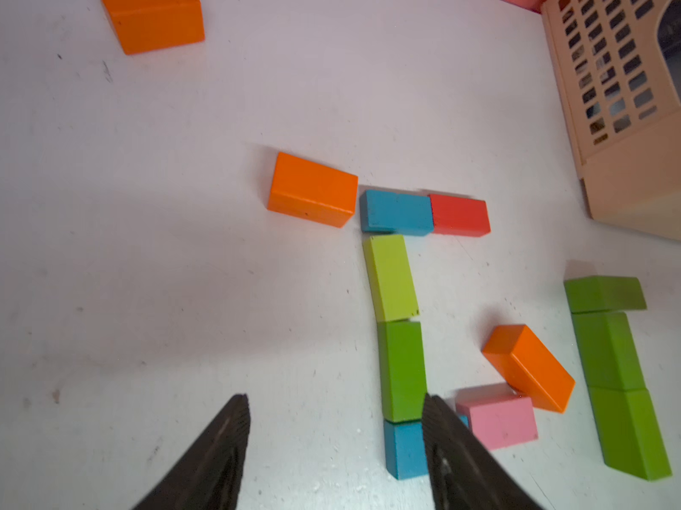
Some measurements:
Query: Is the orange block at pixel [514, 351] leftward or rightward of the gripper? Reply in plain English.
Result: Measured against the claw, the orange block at pixel [514, 351] lies right.
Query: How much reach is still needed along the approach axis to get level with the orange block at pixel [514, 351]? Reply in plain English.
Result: Counting only the direction the gripper points, the orange block at pixel [514, 351] is ahead of the jaw tips by 96 millimeters.
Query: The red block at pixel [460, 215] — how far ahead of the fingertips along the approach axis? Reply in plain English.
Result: Depth-wise, along the approach, the red block at pixel [460, 215] lies in front of the fingers by 172 millimeters.
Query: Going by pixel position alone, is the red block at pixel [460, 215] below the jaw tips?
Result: No.
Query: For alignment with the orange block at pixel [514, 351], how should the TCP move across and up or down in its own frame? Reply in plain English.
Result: The alignment correction needed for the orange block at pixel [514, 351] in the tool frame is 136 millimeters right and 72 millimeters down.
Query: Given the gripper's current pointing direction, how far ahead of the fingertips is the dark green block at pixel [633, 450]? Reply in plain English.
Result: Only counting the approach direction, the dark green block at pixel [633, 450] is forward of the fingertip plane by 75 millimeters.
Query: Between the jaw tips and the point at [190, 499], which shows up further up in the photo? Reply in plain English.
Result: In the photo, the jaw tips appear further up.
